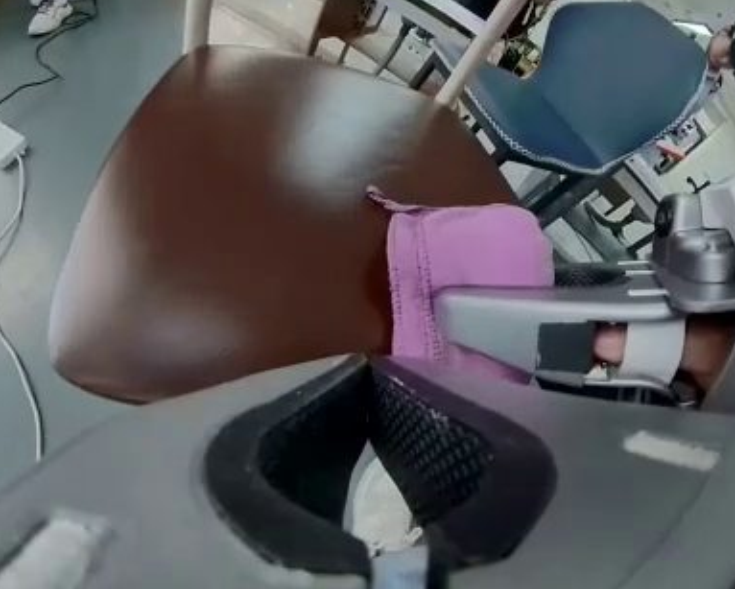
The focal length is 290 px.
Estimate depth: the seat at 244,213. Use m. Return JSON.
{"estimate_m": 0.163}

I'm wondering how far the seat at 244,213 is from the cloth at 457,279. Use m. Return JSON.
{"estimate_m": 0.128}

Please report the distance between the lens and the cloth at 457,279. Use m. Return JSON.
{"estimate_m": 0.144}

